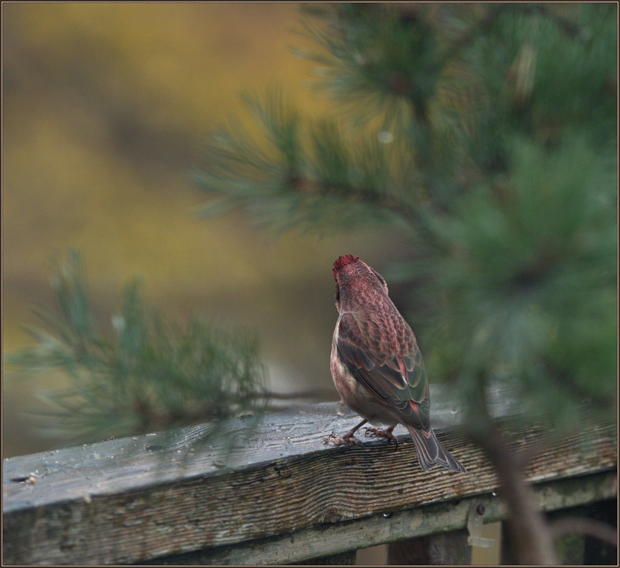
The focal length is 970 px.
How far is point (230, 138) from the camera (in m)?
0.560
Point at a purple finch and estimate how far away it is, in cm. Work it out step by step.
Position in the image: (380, 362)
Edge pixels: (339, 258), (424, 470)
Apparent span = √((424 − 339)² + (470 − 258)²) = 228 px
Real span ≈ 13.5 cm
Depth = focal length × real span ÷ apparent span = 970 × 13.5 ÷ 228 = 57.4 cm
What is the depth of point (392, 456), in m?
0.537
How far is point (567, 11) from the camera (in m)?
0.565
